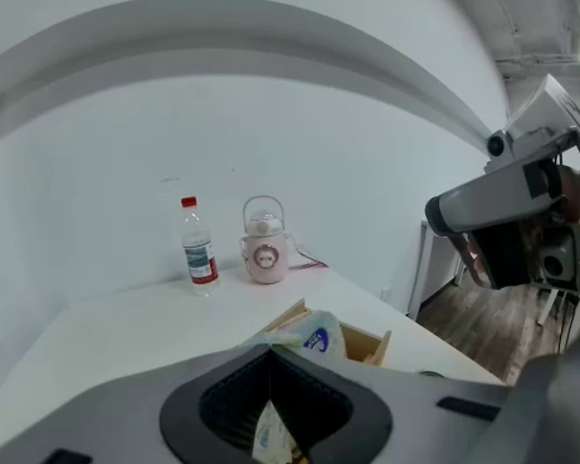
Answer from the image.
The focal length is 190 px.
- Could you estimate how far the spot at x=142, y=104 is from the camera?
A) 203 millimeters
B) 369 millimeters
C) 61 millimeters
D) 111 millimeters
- B)
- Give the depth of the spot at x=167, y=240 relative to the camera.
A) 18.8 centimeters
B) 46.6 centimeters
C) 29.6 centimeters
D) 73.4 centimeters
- B)
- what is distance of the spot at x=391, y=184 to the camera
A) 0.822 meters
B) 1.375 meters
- A)
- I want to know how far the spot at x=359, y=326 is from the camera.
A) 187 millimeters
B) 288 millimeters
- B)
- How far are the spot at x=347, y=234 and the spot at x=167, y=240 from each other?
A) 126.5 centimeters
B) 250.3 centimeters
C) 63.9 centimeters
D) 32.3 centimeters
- C)
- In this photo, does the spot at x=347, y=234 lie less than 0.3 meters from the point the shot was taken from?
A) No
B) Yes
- A)
